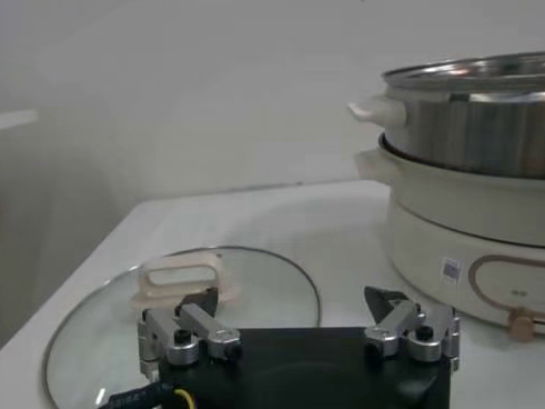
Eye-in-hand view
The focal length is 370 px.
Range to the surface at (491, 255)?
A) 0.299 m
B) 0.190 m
A)
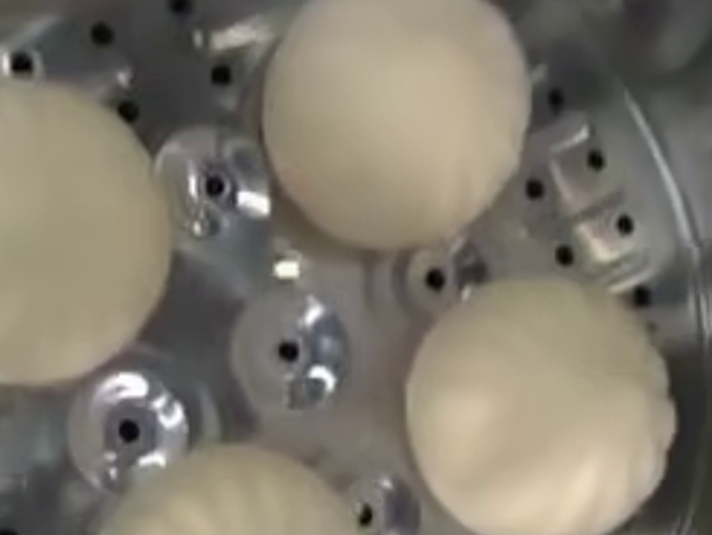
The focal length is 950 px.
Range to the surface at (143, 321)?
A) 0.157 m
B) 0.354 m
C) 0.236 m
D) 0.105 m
C)
